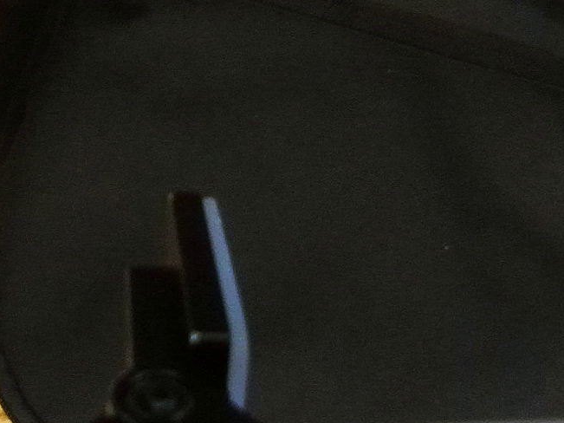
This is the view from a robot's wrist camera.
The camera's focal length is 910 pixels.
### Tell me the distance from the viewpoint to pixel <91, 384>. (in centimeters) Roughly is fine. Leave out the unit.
38

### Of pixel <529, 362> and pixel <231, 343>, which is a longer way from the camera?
pixel <529, 362>

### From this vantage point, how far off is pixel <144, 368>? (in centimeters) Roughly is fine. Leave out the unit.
11

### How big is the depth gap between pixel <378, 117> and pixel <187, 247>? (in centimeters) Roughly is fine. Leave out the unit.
31

